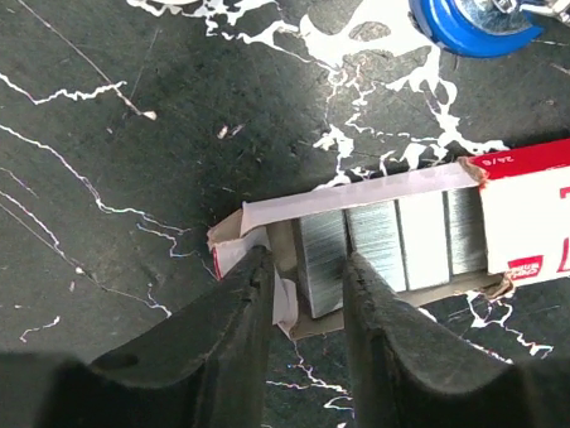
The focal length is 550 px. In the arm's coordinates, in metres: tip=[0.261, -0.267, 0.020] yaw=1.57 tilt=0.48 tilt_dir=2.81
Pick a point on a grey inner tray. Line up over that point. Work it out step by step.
Grey inner tray: at (288, 267)
Going straight down, the gripper lands at: (305, 259)
Gap right in the picture ≈ -0.005 m
Gap up in the picture ≈ 0.003 m
Picture right, in the arm's axes = (cos(yaw), sin(yaw)) = (cos(1.57), sin(1.57)) = (0.001, 1.000)
Picture up, in the arm's axes = (-sin(yaw), cos(yaw)) = (-1.000, 0.001)
Move = gap right * picture right + gap up * picture up = -0.005 * (0.001, 1.000) + 0.003 * (-1.000, 0.001) = (-0.003, -0.005) m
Goal = tip + move = (0.261, -0.267) + (-0.003, -0.005) = (0.258, -0.272) m
Distance to move = sqrt((-0.003)^2 + (-0.005)^2) = 0.006 m
Lined up before moving (within 0.02 m)? 0.006 < 0.02, so yes
